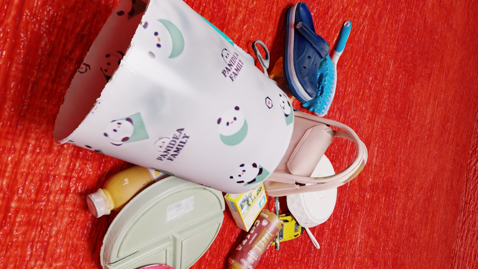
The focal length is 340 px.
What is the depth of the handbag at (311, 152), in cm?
72.2
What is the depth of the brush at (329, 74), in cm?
91.3
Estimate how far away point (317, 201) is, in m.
0.86
